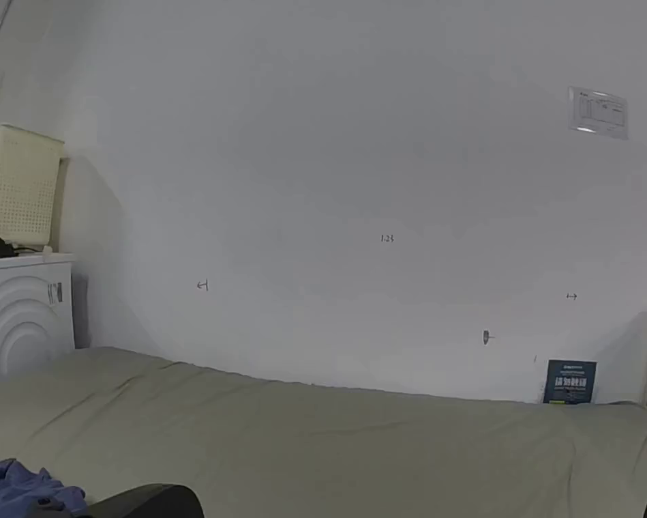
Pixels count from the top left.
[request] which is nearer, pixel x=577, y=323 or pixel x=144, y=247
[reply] pixel x=577, y=323
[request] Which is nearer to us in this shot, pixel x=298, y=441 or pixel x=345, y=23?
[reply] pixel x=298, y=441
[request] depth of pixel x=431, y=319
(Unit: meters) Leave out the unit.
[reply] 1.157
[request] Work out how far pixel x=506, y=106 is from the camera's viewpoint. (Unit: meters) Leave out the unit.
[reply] 1.104
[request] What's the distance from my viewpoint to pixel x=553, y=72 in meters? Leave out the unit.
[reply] 1.059
